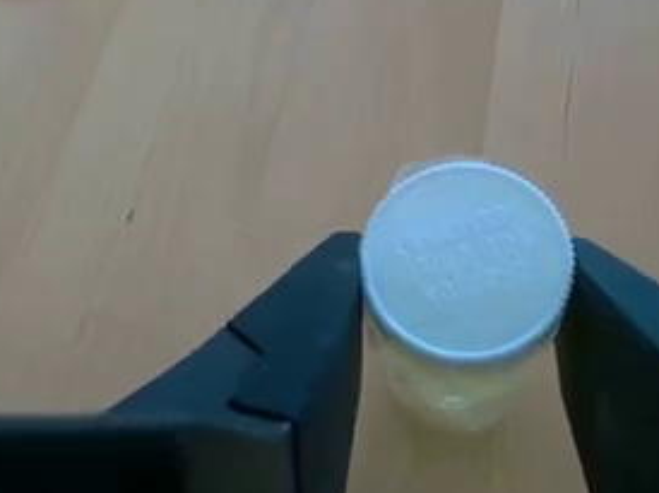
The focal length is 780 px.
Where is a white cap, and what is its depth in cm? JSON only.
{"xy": [465, 244], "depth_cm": 9.7}
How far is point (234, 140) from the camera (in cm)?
17.6
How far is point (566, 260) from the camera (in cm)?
9.3
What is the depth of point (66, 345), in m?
0.154
